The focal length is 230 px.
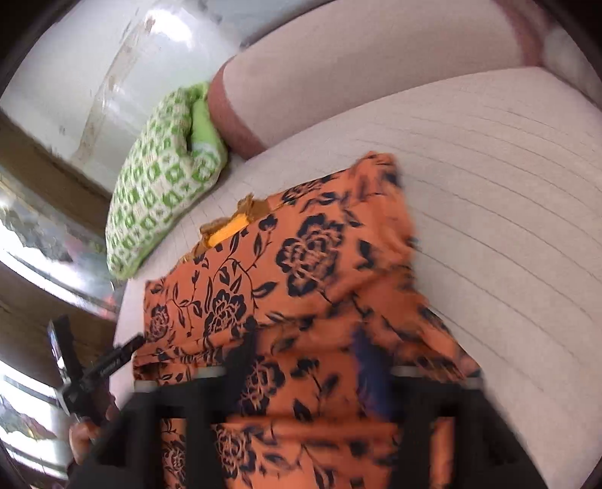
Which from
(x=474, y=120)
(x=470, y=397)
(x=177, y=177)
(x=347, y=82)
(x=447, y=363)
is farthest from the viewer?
(x=177, y=177)

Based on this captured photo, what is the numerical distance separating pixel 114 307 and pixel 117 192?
0.69 meters

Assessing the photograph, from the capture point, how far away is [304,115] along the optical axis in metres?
0.42

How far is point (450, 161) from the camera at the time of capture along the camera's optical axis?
0.19m

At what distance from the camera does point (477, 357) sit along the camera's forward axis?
107mm

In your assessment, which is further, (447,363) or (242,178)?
(242,178)

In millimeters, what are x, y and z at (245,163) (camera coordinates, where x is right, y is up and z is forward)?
(-114, 169, 461)

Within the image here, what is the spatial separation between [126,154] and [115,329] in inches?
32.36

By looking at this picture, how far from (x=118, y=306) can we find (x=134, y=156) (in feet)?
2.63

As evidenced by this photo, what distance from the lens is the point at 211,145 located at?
44.2cm

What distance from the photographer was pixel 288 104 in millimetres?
408

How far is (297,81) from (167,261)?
0.45 meters

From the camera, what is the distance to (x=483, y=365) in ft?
0.33

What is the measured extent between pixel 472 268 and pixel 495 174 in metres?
0.10

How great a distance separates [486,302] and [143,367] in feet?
1.33

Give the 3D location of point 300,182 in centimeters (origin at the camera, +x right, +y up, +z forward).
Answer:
(-0.1, 8.3, 30.7)

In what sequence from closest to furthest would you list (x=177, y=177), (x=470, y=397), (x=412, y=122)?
(x=470, y=397)
(x=412, y=122)
(x=177, y=177)

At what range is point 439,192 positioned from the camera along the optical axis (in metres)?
0.18

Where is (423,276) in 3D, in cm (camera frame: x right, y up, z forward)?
(9.2, -2.3, 15.8)

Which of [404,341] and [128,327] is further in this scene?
[128,327]

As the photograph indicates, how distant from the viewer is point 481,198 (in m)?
0.16

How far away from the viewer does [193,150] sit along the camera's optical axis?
43.2 cm

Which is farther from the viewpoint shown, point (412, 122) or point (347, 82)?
point (347, 82)
